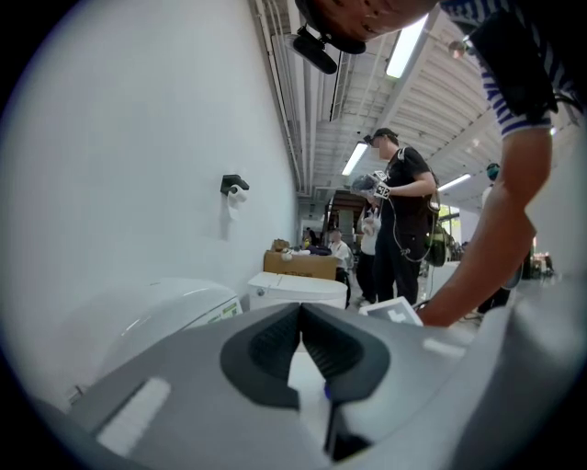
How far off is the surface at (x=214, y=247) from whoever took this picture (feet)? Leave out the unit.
2.3
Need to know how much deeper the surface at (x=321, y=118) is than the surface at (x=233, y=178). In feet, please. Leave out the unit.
3.3
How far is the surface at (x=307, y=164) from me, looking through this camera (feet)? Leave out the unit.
9.5
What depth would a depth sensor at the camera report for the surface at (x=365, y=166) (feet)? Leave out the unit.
9.7
